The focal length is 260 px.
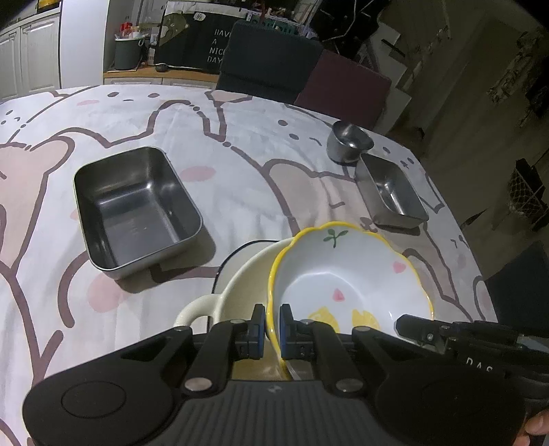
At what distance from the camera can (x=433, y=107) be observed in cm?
221.0

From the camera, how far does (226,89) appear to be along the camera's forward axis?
0.988m

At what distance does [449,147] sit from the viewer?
2.143 metres

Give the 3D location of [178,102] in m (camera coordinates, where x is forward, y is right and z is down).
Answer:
(0.393, -0.174, -0.273)

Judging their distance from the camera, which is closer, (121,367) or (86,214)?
(121,367)

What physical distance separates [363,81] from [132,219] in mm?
1984

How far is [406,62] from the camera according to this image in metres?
1.526

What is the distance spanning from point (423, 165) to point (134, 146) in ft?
10.200

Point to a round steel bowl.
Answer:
(348, 141)

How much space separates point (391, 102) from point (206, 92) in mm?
2173

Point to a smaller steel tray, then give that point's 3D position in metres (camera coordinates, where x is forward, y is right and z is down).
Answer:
[391,192], at (0.432, 0.221, -0.108)

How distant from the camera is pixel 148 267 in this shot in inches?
8.93

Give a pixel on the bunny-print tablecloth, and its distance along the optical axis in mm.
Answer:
(240, 154), 358 mm

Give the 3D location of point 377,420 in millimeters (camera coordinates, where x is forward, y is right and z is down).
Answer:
(45, 24, 38)

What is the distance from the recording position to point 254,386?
0.060 meters

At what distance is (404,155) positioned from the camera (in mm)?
583

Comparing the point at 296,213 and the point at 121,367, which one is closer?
the point at 121,367

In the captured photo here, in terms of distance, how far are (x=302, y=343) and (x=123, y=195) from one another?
26.4 cm

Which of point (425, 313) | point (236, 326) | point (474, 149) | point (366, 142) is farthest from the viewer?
point (474, 149)

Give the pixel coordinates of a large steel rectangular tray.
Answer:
(137,213)

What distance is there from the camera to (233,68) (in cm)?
89.6
